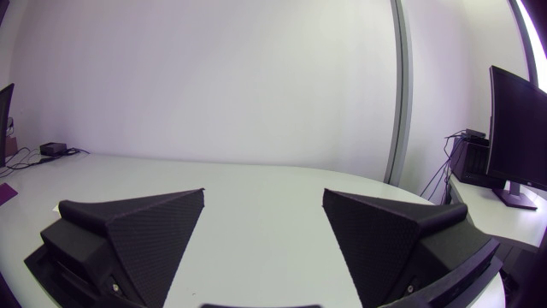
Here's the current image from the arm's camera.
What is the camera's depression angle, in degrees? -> ~14°
